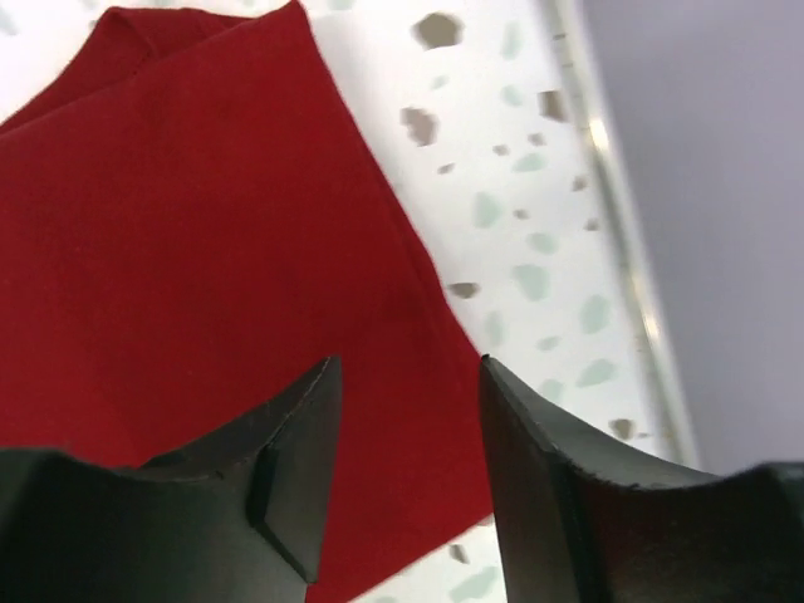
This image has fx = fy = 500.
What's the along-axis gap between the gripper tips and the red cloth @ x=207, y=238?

5.7 cm

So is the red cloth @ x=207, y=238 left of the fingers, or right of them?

Left

